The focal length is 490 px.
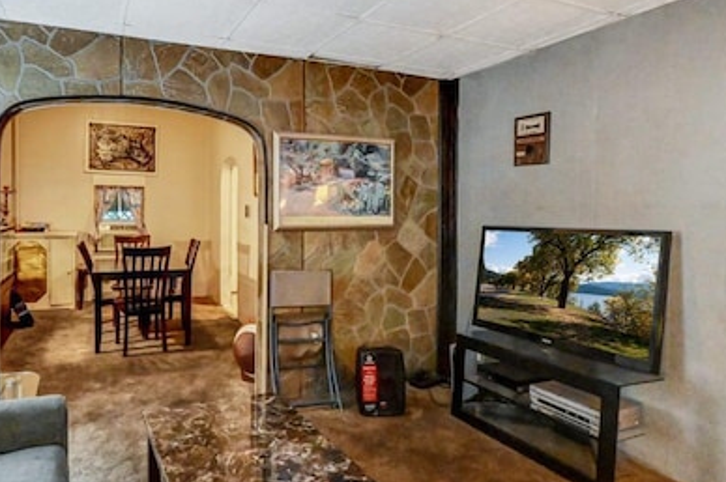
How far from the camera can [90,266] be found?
480 cm

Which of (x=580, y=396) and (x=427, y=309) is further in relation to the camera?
(x=427, y=309)

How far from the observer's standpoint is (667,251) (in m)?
2.77

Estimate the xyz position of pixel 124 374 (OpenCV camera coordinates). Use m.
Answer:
(-2.04, 1.13, 3.93)

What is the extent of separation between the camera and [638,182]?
300cm

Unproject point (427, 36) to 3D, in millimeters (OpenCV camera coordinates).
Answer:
(386, -1317, 3117)

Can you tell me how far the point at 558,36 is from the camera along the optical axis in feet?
10.6

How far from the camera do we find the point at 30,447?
1.81 m

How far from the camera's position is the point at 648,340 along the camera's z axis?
9.08ft

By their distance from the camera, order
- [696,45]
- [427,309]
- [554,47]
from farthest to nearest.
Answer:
[427,309]
[554,47]
[696,45]

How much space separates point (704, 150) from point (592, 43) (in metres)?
0.92

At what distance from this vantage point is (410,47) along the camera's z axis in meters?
3.32

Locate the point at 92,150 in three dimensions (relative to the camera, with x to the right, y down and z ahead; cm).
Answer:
(-385, -129, 631)

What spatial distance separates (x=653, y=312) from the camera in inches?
109

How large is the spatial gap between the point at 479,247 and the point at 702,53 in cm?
174

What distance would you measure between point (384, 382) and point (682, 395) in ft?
5.39

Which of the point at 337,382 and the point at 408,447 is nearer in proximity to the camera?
the point at 408,447

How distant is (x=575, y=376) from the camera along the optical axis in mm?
2770

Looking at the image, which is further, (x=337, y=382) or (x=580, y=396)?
(x=337, y=382)

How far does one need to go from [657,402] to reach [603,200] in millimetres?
1141

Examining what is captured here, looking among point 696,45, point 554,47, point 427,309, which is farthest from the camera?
point 427,309

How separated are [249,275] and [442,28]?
11.8ft

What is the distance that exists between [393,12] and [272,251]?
5.94ft
